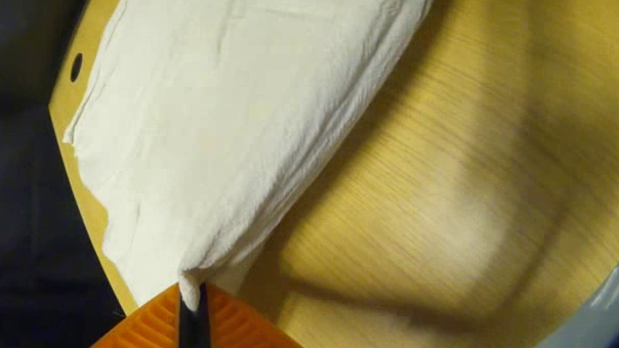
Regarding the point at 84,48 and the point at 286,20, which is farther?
the point at 84,48

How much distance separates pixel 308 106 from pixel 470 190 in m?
0.08

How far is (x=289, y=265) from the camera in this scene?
0.17 metres

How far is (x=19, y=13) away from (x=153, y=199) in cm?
46.9

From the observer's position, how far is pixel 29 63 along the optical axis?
15.22 inches

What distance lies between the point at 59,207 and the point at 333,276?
0.67m

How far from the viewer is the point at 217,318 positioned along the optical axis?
10.6cm

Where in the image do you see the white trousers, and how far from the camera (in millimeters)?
(262,32), 180 millimeters

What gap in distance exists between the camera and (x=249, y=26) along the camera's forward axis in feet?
0.61

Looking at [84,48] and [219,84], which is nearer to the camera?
[219,84]

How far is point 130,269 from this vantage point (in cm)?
23.9

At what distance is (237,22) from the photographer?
19.3cm

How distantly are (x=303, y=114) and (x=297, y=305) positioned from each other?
0.11 m

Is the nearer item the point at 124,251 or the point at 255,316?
the point at 255,316

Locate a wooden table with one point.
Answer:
(497, 186)

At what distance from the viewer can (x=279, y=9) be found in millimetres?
173

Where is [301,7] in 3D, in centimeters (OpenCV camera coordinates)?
(0.2, -10.5, 16.4)

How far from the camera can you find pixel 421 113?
134 millimetres

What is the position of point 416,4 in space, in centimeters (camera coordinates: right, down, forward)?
(5.3, -7.8, 12.0)
